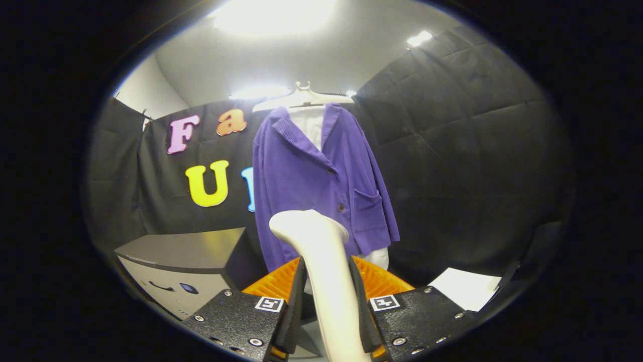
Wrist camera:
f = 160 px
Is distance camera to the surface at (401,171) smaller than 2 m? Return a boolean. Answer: true
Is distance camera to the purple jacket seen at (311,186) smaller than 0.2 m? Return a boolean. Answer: false
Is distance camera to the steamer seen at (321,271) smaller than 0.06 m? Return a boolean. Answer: false
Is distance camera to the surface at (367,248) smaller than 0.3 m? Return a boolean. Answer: false
